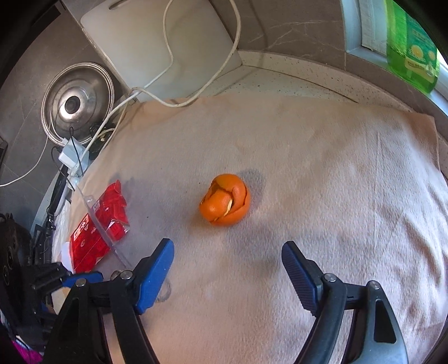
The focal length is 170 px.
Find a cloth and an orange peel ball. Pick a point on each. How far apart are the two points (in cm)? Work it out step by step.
Cloth: pixel (347, 181), depth: about 13.6 cm
Orange peel ball: pixel (226, 202), depth: about 14.8 cm
Offset across the image: about 11.8 cm
Depth offset = 14.8 - 13.6 = 1.2 cm
Straight-line distance = sqrt(offset across the image^2 + depth offset^2) = sqrt(11.8^2 + 1.2^2) = 11.9 cm
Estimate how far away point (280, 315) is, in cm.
10.4
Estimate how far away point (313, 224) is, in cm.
13.2
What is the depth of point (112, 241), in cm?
18.2
